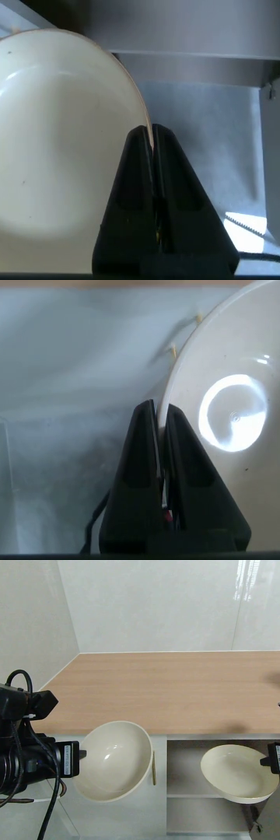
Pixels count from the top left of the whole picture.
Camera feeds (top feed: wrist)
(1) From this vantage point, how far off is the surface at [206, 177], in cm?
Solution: 82.8
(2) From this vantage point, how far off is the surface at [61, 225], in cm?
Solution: 16.6
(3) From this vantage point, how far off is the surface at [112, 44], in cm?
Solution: 47.8
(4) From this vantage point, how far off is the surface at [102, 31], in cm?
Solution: 48.1
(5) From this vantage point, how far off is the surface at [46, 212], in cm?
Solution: 16.9
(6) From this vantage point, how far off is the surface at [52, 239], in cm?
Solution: 16.3
